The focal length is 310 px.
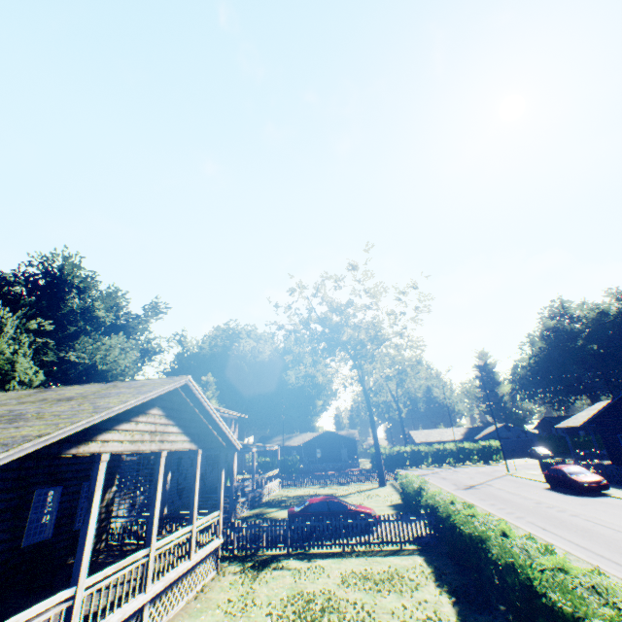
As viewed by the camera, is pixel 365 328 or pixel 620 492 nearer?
pixel 620 492

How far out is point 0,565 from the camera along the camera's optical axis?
826 cm

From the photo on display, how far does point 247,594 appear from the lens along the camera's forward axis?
404 inches

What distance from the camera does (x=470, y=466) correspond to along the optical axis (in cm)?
4478

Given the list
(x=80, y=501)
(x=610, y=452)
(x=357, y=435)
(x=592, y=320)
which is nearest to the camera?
(x=80, y=501)

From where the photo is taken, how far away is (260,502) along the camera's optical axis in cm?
2694

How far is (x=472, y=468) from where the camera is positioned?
41688 mm

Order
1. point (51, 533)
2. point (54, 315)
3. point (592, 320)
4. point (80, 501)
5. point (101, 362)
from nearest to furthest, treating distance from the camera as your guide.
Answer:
point (51, 533) → point (80, 501) → point (101, 362) → point (54, 315) → point (592, 320)

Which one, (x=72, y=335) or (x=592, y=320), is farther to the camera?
(x=592, y=320)

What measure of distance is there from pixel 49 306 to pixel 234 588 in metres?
41.7

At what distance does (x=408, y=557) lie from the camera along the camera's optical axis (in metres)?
12.5

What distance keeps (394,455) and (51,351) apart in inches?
1931

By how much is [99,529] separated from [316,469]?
48927mm

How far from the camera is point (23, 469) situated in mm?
9086

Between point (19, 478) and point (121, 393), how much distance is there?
14.0 ft

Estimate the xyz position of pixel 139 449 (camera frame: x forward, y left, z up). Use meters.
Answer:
(8.42, 4.65, -3.75)

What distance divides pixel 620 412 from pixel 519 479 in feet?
34.6

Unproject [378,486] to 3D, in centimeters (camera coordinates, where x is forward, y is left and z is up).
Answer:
(3186, -692, -1797)

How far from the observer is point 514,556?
7.08 m

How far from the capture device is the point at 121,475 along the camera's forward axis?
17.8 metres

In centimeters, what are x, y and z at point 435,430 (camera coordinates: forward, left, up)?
(6775, -2721, -2594)

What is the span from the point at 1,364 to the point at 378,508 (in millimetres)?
33145

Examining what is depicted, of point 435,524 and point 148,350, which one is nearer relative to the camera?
point 435,524
